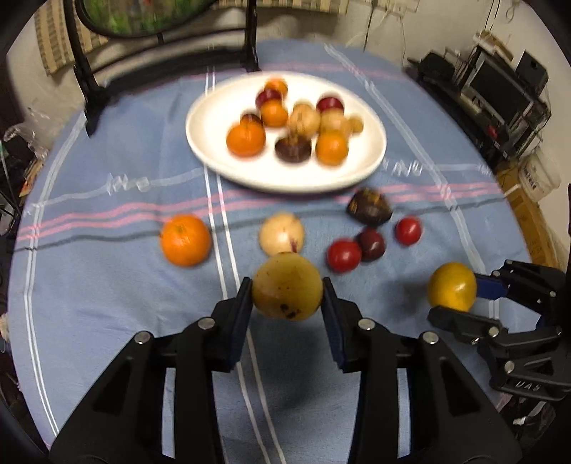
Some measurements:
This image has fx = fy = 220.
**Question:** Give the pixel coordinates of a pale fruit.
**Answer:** (x=282, y=234)

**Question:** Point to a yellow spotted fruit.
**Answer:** (x=287, y=286)

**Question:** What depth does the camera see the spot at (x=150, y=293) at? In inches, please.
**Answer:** 6.5 in.

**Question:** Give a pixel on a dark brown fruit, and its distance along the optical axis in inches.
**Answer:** (x=369, y=207), 8.2 in

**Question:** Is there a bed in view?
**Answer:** No.

